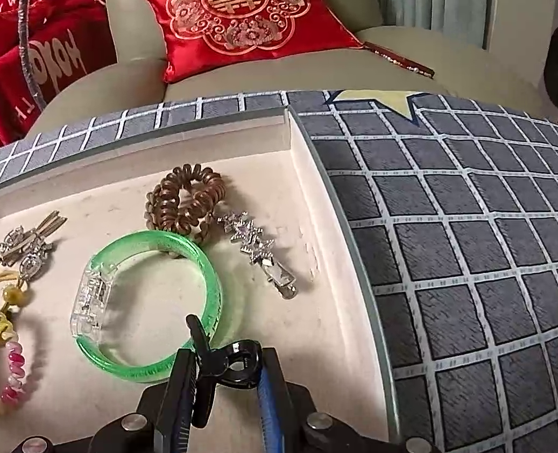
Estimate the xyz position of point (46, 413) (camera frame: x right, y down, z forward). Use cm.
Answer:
(-11.3, 9.0, 11.3)

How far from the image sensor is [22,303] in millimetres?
155

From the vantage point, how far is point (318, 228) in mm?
181

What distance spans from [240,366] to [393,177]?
15.9cm

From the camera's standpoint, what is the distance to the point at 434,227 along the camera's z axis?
18.5 centimetres

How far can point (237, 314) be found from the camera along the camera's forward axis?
0.493 ft

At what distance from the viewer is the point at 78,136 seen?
11.47 inches

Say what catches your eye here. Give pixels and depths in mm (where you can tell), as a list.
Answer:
- translucent green bangle (146, 307)
- grey checked bench (501, 285): 157 mm

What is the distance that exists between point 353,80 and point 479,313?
0.450 metres

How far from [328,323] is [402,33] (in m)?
0.797

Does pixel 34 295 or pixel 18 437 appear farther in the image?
pixel 34 295

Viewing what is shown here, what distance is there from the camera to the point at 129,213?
0.651 ft

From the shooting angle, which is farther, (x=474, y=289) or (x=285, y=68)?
(x=285, y=68)

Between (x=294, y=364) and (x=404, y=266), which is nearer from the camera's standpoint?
(x=294, y=364)

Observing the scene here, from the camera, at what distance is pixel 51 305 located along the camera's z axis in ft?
0.507

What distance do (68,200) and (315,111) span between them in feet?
0.701

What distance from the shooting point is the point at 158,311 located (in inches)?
5.95

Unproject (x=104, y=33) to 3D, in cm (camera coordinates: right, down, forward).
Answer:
(-59.2, -75.0, 95.2)
